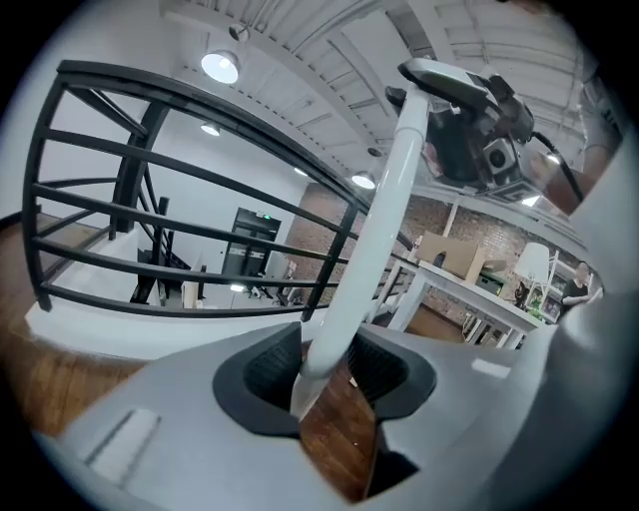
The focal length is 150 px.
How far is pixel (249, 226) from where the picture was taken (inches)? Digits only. 226.8
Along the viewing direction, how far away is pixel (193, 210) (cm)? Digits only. 406.6
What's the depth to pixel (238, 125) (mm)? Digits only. 355
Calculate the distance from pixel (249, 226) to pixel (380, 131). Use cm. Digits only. 545.5
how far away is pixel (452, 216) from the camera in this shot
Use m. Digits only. 2.593
